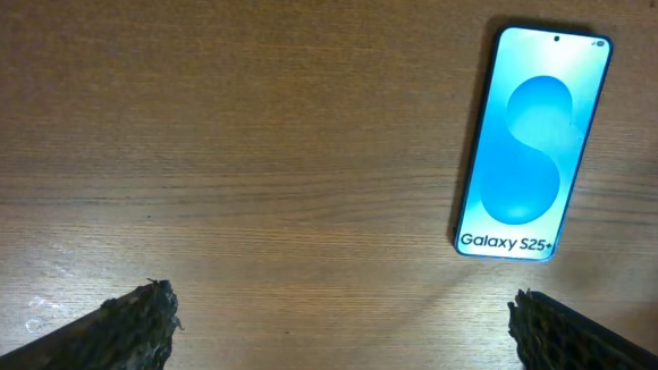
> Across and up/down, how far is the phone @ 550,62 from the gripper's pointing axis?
127 millimetres to the right / 35 millimetres up
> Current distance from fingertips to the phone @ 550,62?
around 215 millimetres
